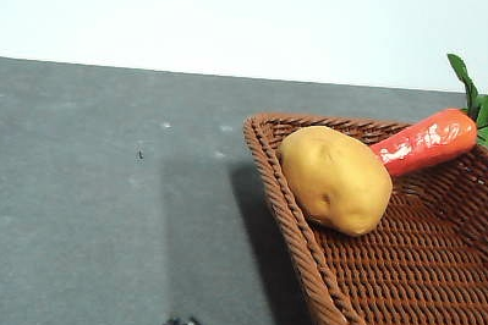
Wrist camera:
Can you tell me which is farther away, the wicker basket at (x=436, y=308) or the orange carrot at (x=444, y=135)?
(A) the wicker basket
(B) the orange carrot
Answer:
B
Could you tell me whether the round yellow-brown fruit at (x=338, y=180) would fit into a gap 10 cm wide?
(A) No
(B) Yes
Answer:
B
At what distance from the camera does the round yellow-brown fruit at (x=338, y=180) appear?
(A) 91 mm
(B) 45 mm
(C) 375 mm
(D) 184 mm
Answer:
C
